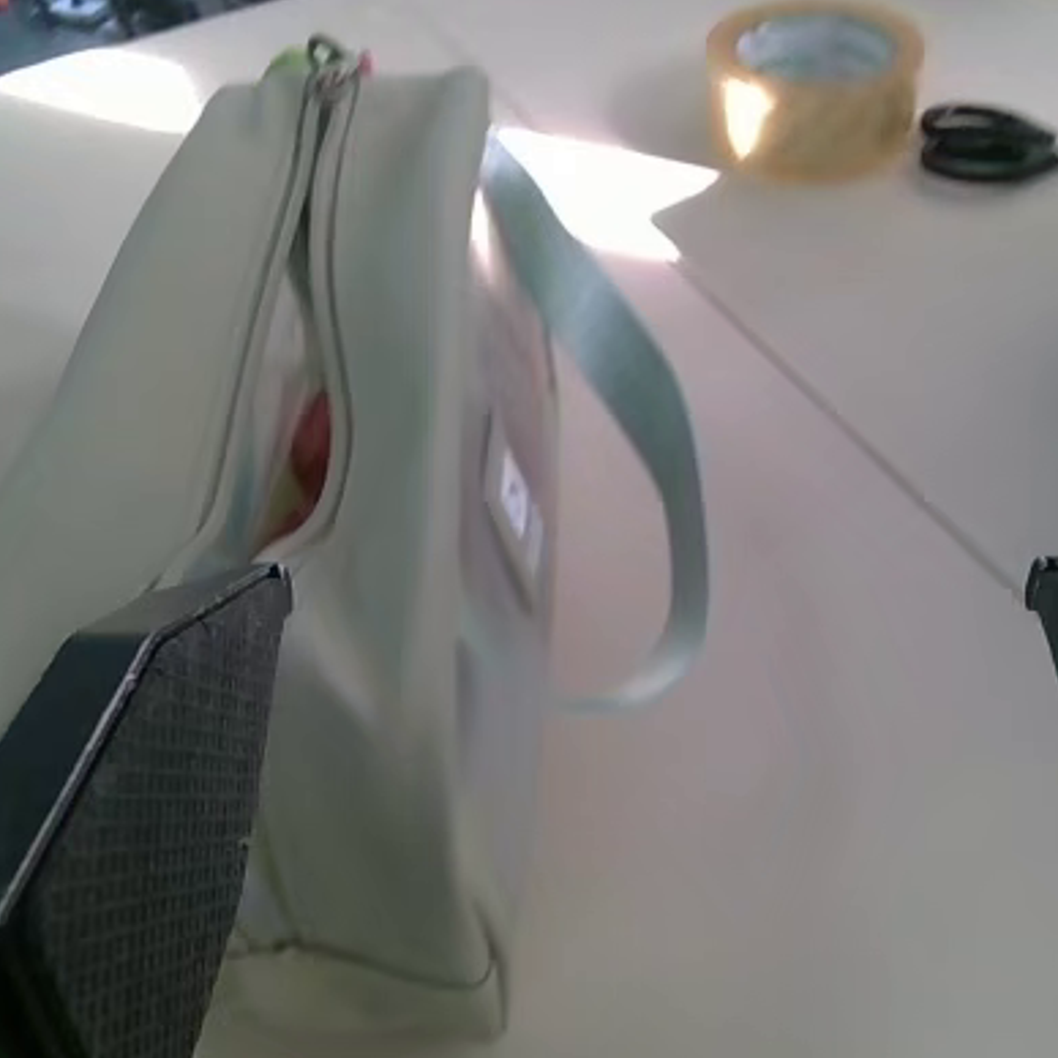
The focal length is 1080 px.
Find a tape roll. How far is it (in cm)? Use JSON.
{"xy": [808, 74], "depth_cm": 53.2}
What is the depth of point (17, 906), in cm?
5.7
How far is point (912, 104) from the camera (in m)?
0.51
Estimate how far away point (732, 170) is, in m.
0.53
